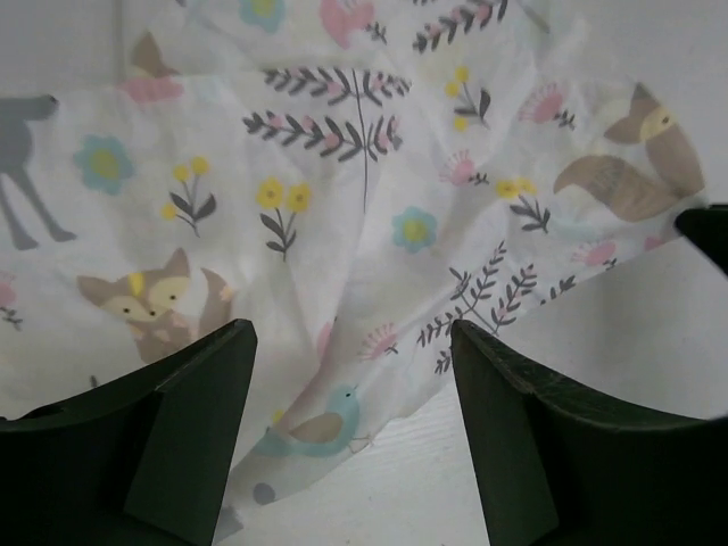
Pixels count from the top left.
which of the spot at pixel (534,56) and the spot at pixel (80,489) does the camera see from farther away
The spot at pixel (534,56)
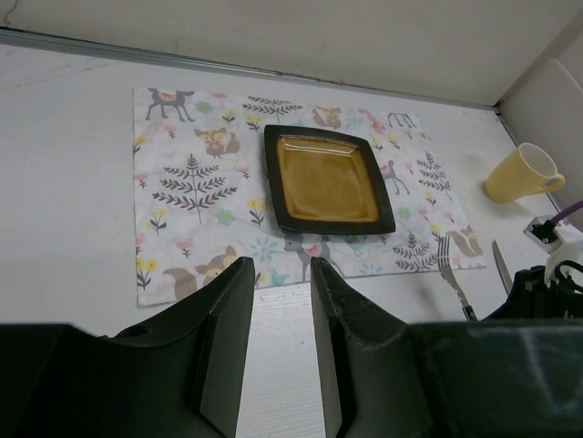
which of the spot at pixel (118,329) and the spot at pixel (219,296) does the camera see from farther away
The spot at pixel (118,329)
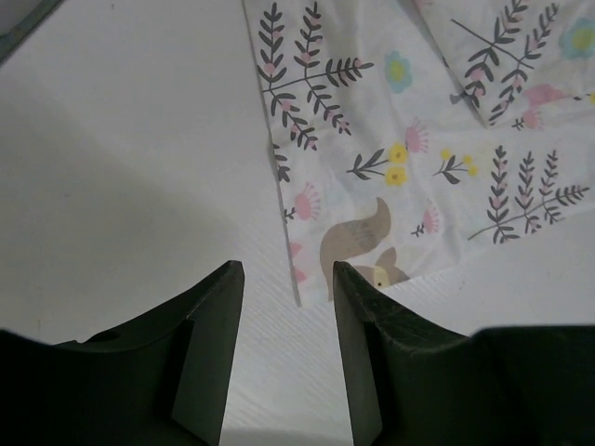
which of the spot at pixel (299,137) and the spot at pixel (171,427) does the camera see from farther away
The spot at pixel (299,137)
